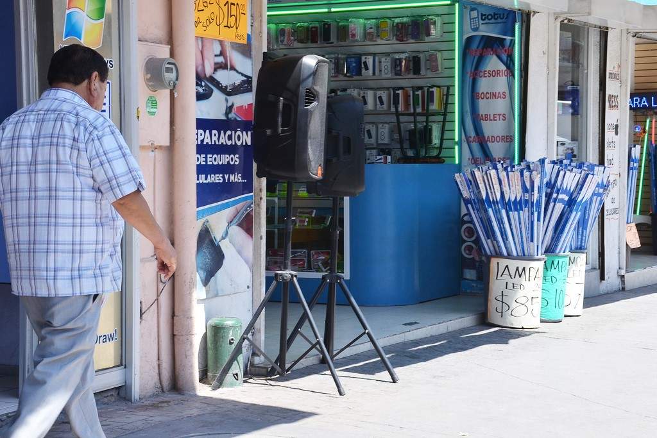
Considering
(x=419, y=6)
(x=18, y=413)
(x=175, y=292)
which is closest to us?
(x=18, y=413)

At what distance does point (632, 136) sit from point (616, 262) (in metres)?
4.59

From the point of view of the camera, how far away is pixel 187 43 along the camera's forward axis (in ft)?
19.7

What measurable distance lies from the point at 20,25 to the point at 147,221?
187cm

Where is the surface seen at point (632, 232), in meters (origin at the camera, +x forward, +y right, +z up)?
(12.14, 3.73, -0.17)

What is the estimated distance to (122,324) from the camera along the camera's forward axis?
19.1 feet

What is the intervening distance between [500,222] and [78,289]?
5.25 meters

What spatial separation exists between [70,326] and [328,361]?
246 cm

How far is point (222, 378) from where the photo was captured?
6.26m

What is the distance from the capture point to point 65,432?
519 centimetres

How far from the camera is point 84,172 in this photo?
3957 millimetres

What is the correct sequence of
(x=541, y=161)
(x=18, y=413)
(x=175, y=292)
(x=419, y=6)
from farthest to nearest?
(x=419, y=6) > (x=541, y=161) > (x=175, y=292) > (x=18, y=413)

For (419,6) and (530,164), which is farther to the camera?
(419,6)

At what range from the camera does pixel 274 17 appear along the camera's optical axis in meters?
10.5

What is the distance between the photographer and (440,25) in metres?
10.0

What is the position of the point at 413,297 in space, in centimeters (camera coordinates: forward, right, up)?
(954, 82, -75)

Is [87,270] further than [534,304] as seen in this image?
No

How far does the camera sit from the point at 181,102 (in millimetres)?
6020

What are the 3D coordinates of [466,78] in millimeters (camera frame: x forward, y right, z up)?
(10141, 1410, 1439)

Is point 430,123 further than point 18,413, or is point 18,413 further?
point 430,123

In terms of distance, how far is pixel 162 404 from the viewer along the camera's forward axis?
5820mm

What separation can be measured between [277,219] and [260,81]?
353 cm

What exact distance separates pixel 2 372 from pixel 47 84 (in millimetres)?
2007
